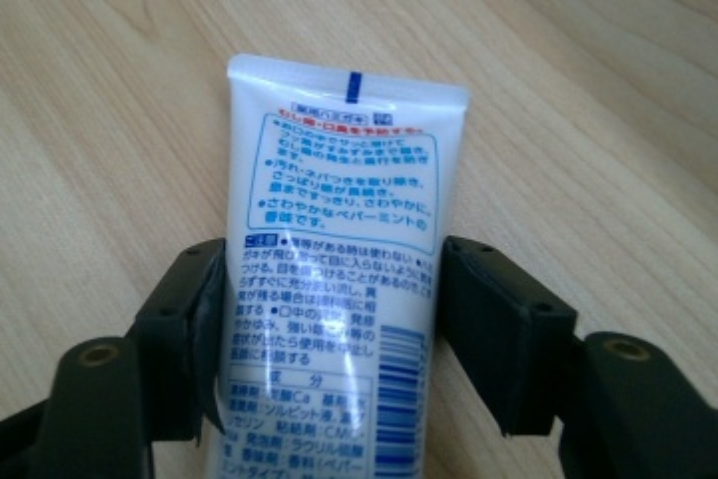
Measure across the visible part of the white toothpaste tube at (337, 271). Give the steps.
Physical size ≈ 4.1 cm
Edge pixels: (229, 266), (438, 277)
Size in the image = sqrt((438 - 229)^2 + (277 - 266)^2) = 209 px
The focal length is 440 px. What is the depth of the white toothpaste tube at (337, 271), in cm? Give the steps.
Depth = focal length * physical size / size in the image = 440 * 4.1 / 209 = 8.6 cm
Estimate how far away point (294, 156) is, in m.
0.09
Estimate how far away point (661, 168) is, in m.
0.12
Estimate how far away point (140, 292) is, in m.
0.11
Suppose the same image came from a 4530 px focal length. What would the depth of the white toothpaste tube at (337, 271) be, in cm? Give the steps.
Depth = focal length * physical size / size in the image = 4530 * 4.1 / 209 = 88.9 cm
